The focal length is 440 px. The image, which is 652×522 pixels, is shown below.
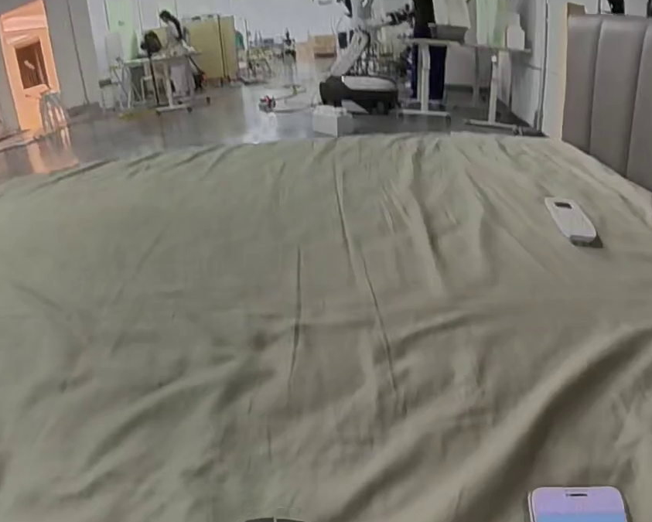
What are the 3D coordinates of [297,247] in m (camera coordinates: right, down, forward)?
(-0.035, -0.017, 0.537)

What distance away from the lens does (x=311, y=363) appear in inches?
13.81

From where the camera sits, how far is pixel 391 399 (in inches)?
12.33

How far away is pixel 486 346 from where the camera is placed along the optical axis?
36.4 centimetres

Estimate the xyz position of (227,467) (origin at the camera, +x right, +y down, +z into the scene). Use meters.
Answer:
(-0.064, 0.134, 0.258)

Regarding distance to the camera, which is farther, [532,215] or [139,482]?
[532,215]

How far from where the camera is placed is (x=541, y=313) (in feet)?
1.323

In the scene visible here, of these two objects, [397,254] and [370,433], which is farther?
[397,254]

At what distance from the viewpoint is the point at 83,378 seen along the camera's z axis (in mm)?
332

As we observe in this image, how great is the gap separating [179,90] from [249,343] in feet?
21.243

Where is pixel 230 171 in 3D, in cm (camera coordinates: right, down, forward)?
(-18.4, -18.1, 84.9)

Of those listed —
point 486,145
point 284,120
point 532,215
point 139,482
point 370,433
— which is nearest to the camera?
point 139,482

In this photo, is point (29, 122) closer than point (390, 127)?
No

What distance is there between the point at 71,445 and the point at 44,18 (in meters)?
8.037

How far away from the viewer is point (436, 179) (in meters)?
0.756

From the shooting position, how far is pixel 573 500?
8.68 inches

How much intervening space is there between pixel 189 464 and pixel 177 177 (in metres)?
0.688

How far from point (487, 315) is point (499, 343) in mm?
41

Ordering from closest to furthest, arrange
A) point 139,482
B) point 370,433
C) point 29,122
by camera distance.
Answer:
point 139,482 < point 370,433 < point 29,122

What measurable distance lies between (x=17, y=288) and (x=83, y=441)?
325mm

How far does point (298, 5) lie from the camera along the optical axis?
646.7 cm

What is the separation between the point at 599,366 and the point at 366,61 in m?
4.253

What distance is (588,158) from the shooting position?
34.77 inches
